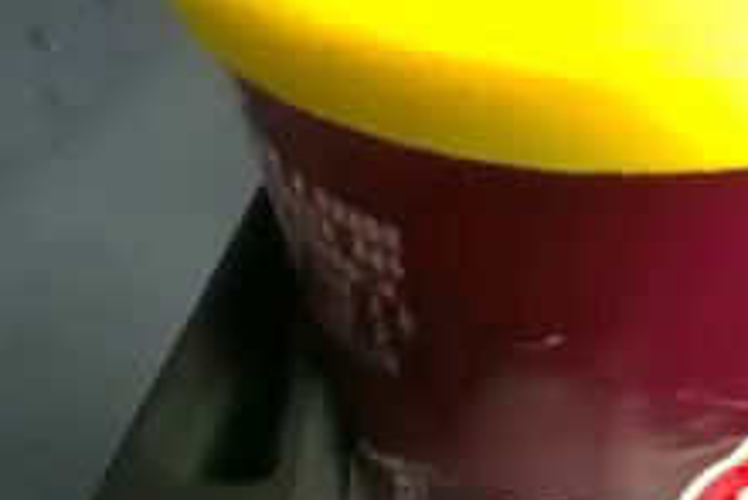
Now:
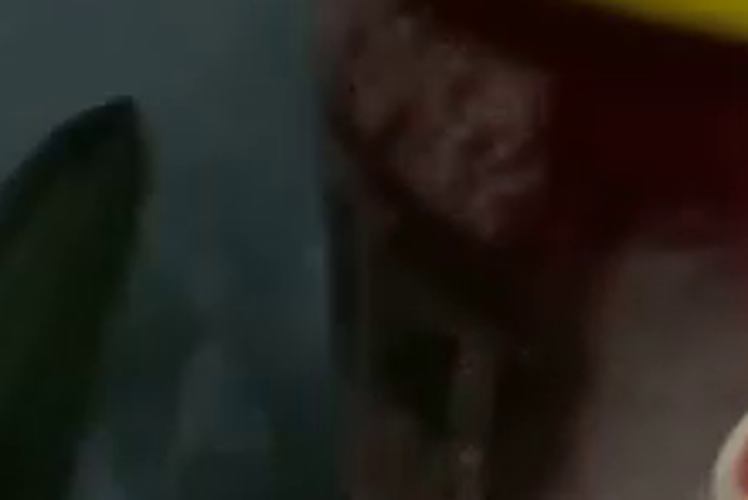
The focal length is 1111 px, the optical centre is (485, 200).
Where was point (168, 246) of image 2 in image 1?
out of view
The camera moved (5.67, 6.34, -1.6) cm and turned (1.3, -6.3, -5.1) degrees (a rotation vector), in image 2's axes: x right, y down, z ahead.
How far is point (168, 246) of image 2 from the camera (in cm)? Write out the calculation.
In image 1: out of view, so can't triangulate
Depth by eye ≈ 29.4 cm
